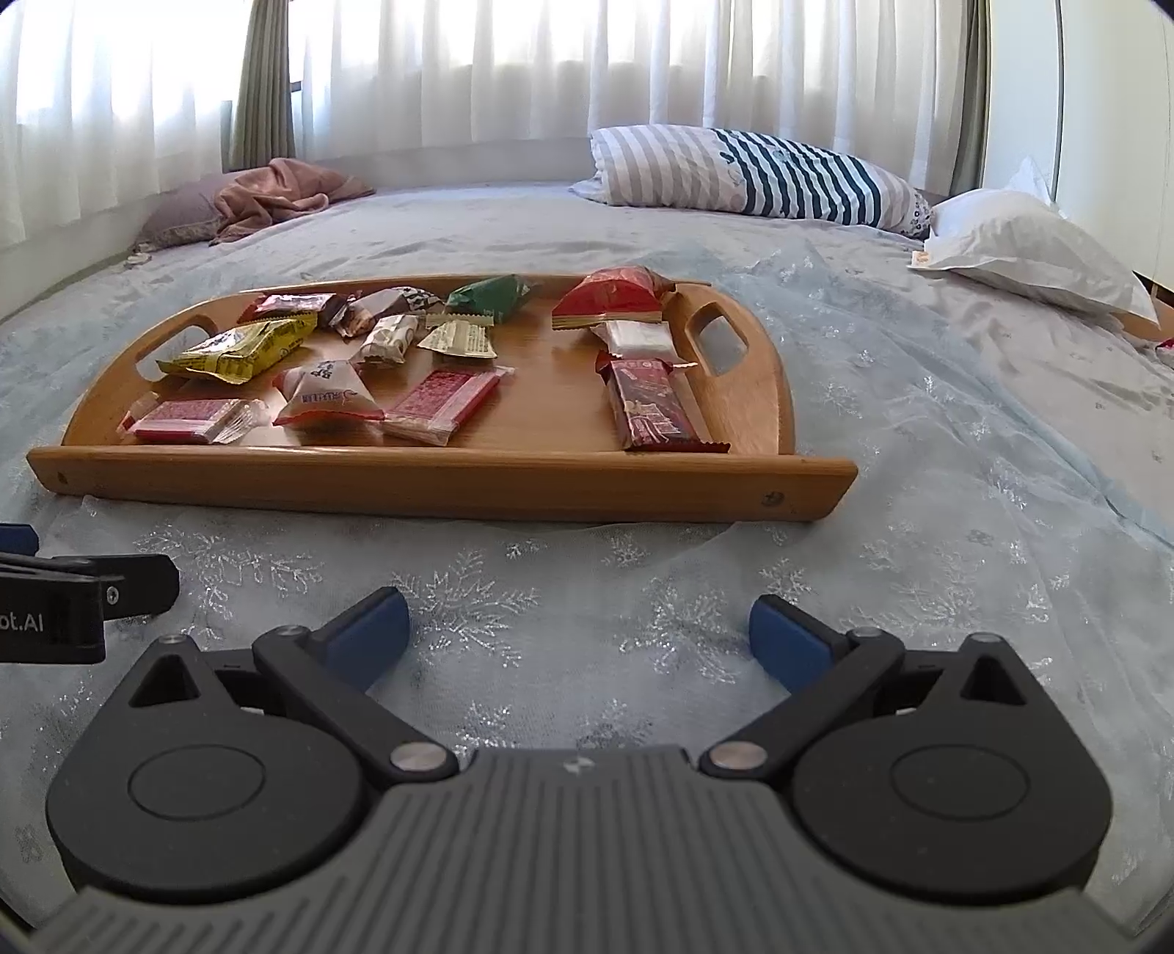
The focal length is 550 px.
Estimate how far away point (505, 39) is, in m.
1.276
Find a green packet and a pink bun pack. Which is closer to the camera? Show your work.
Green packet: pixel (492, 296), depth ≈ 32.8 cm
Pink bun pack: pixel (327, 393), depth ≈ 20.7 cm
Compare the depths: 20.7 < 32.8
Closer to the camera: pink bun pack
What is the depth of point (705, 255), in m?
0.468
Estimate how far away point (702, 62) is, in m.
1.285
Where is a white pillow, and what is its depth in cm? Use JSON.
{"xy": [1028, 243], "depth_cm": 64.9}
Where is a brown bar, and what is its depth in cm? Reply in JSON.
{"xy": [654, 404], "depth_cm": 21.4}
